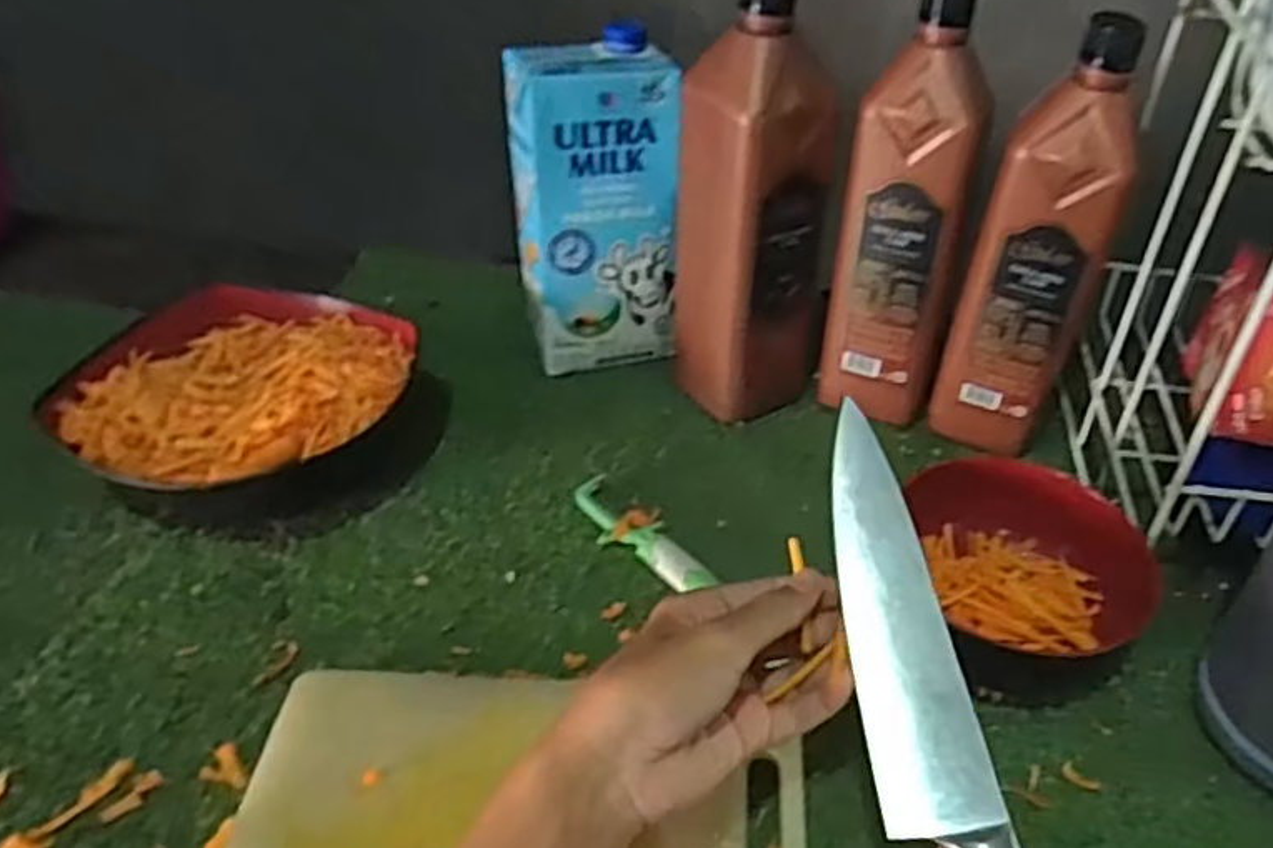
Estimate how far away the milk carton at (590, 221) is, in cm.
66.1
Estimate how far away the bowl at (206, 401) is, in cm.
60.1
